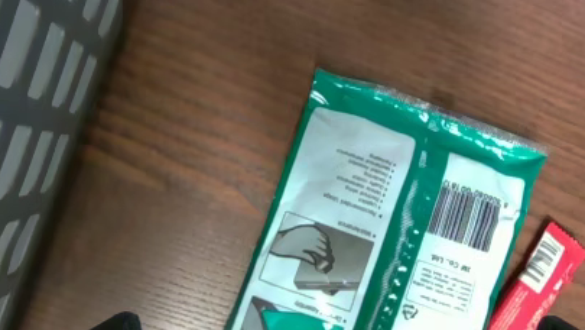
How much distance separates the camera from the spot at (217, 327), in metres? About 0.261 metres.
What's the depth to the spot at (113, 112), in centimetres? About 26.4 centimetres.
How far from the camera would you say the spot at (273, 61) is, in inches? About 10.6 inches.
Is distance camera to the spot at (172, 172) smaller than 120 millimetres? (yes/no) No.
